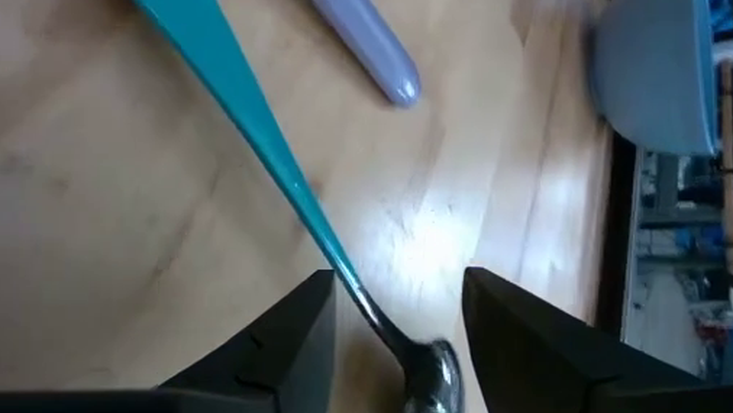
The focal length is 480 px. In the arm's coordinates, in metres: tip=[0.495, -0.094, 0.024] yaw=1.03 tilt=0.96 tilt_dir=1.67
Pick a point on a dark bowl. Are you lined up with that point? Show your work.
Dark bowl: pixel (429, 400)
Spot straight below the gripper: (311, 295)
Offset right in the image ≈ 0.037 m
Offset up in the image ≈ -0.032 m
Image right, in the arm's axes = (cos(yaw), sin(yaw)) = (cos(1.03), sin(1.03)) = (0.515, 0.857)
Image up, in the arm's axes = (-sin(yaw), cos(yaw)) = (-0.857, 0.515)
Move = offset right × image right + offset up × image up = 0.037 × (0.515, 0.857) + (-0.032) × (-0.857, 0.515) = (0.046, 0.015) m
Goal = tip + move = (0.495, -0.094) + (0.046, 0.015) = (0.541, -0.079) m
Distance to move = √(0.046² + 0.015²) = 0.048 m
Lined up (within 0.02 m)? 0.048 ≥ 0.02, so no
